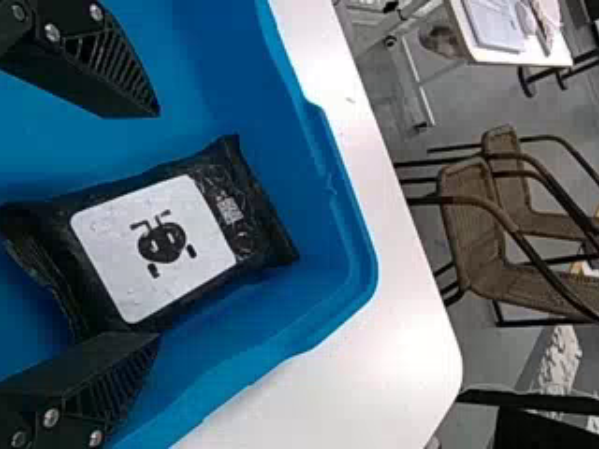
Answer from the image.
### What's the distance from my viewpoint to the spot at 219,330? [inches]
8.3 inches.

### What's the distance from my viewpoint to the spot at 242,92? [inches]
10.1 inches.

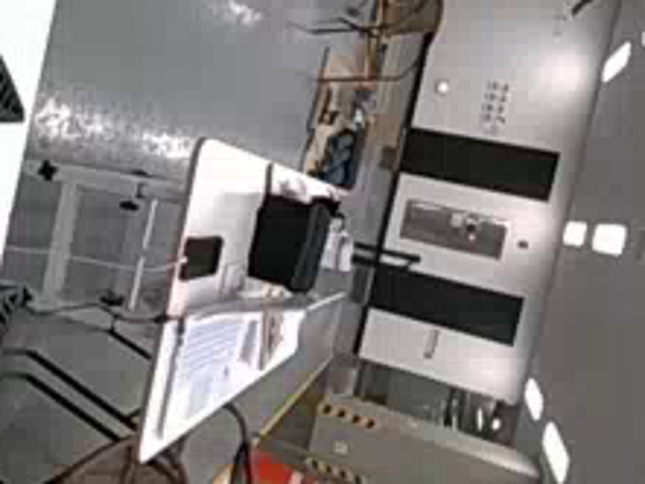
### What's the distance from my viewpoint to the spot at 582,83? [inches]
365.9 inches.

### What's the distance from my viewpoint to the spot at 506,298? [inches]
385.7 inches.

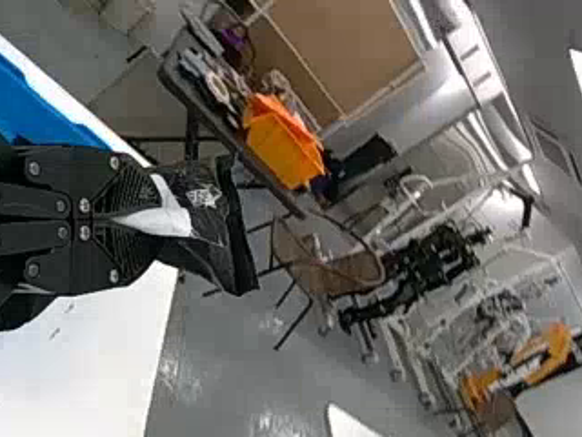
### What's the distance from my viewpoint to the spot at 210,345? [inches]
72.7 inches.

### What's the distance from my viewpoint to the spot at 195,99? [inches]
50.1 inches.

